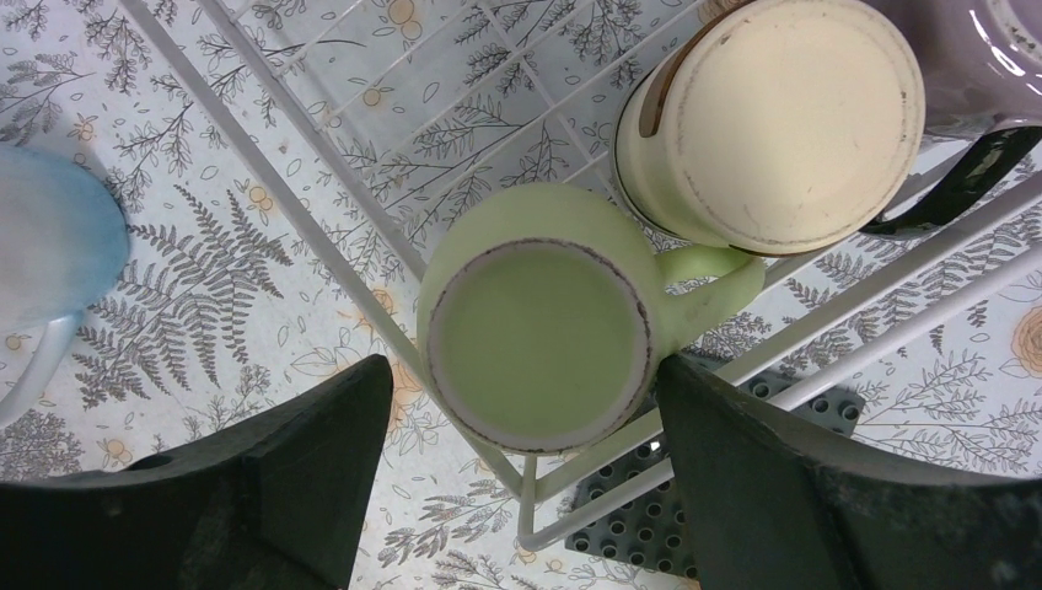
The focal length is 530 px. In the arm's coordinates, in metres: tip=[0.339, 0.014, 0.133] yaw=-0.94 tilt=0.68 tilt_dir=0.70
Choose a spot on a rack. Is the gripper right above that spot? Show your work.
Rack: at (533, 488)
Where the gripper would land: (523, 366)
Error right in the image ~ 0.001 m
Error up in the image ~ -0.051 m
Image right, in the arm's axes = (cos(yaw), sin(yaw)) = (cos(-0.94), sin(-0.94)) = (0.590, -0.808)
Image up, in the arm's axes = (-sin(yaw), cos(yaw)) = (0.808, 0.590)
Move = error right * image right + error up * image up = 0.001 * (0.590, -0.808) + (-0.051) * (0.808, 0.590) = (-0.041, -0.031) m
Goal = tip + move = (0.339, 0.014) + (-0.041, -0.031) = (0.298, -0.017) m
Length of the move = sqrt((-0.041)**2 + (-0.031)**2) = 0.051 m
Lined up (within 0.02 m)? 0.051 >= 0.02, so no
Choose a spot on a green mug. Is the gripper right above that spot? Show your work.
Green mug: at (552, 320)
Where the gripper would land: (523, 366)
Error right in the image ~ 0.008 m
Error up in the image ~ 0.020 m
Image right, in the arm's axes = (cos(yaw), sin(yaw)) = (cos(-0.94), sin(-0.94)) = (0.590, -0.808)
Image up, in the arm's axes = (-sin(yaw), cos(yaw)) = (0.808, 0.590)
Move = error right * image right + error up * image up = 0.008 * (0.590, -0.808) + 0.020 * (0.808, 0.590) = (0.021, 0.005) m
Goal = tip + move = (0.339, 0.014) + (0.021, 0.005) = (0.360, 0.019) m
Length of the move = sqrt(0.021**2 + 0.005**2) = 0.022 m
Lined up (within 0.02 m)? 0.022 >= 0.02, so no
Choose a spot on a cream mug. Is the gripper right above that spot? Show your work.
Cream mug: at (768, 134)
Where the gripper would land: (523, 366)
Error right in the image ~ 0.063 m
Error up in the image ~ 0.062 m
Image right, in the arm's axes = (cos(yaw), sin(yaw)) = (cos(-0.94), sin(-0.94)) = (0.590, -0.808)
Image up, in the arm's axes = (-sin(yaw), cos(yaw)) = (0.808, 0.590)
Move = error right * image right + error up * image up = 0.063 * (0.590, -0.808) + 0.062 * (0.808, 0.590) = (0.087, -0.014) m
Goal = tip + move = (0.339, 0.014) + (0.087, -0.014) = (0.426, 0.000) m
Length of the move = sqrt(0.087**2 + (-0.014)**2) = 0.088 m
Lined up (within 0.02 m)? 0.088 >= 0.02, so no
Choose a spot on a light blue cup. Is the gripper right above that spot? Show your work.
Light blue cup: at (63, 228)
Where the gripper would land: (523, 366)
Error right in the image ~ -0.216 m
Error up in the image ~ 0.034 m
Image right, in the arm's axes = (cos(yaw), sin(yaw)) = (cos(-0.94), sin(-0.94)) = (0.590, -0.808)
Image up, in the arm's axes = (-sin(yaw), cos(yaw)) = (0.808, 0.590)
Move = error right * image right + error up * image up = -0.216 * (0.590, -0.808) + 0.034 * (0.808, 0.590) = (-0.100, 0.195) m
Goal = tip + move = (0.339, 0.014) + (-0.100, 0.195) = (0.239, 0.209) m
Length of the move = sqrt((-0.100)**2 + 0.195**2) = 0.219 m
Lined up (within 0.02 m)? 0.219 >= 0.02, so no
